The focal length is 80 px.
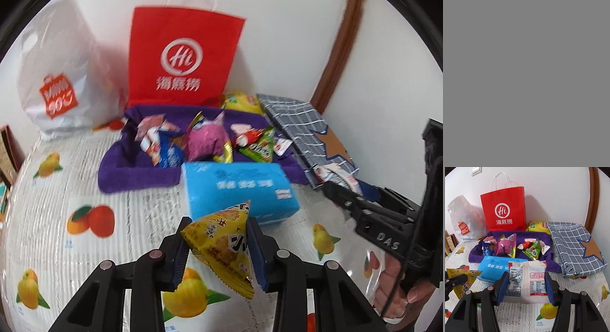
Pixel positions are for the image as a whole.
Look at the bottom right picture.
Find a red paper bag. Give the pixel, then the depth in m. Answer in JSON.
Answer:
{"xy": [504, 209], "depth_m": 0.344}

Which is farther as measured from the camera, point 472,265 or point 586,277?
point 472,265

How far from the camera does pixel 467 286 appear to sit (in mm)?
120

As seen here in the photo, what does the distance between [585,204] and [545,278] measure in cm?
60.3

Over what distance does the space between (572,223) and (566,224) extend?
43mm

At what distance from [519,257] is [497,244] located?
0.11 meters

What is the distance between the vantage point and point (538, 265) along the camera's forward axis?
121 millimetres

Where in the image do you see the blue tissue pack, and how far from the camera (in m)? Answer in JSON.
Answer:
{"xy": [491, 267], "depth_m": 0.206}

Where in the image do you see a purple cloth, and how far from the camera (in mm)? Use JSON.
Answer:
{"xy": [543, 235], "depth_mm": 389}

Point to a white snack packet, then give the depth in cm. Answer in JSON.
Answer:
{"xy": [531, 281], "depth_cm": 9.8}

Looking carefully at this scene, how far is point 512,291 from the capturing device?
9.2cm

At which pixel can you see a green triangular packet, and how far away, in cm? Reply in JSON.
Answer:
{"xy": [532, 252], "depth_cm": 29.7}

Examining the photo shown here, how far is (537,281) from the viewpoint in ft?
0.32

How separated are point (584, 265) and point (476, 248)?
1.566 feet

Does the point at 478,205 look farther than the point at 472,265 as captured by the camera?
Yes

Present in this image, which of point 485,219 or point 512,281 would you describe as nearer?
point 512,281

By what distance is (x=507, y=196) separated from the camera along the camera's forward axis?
0.30 m

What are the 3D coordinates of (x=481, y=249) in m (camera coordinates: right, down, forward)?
(-0.224, -0.003, 0.336)

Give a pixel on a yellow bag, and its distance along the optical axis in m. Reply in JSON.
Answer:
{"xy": [537, 226], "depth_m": 0.432}

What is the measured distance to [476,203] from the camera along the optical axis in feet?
1.32

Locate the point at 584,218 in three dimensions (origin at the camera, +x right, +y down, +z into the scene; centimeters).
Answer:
(43.3, -24.0, 44.7)

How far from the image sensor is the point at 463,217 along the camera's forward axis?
11.76 inches

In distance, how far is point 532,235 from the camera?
0.40 m
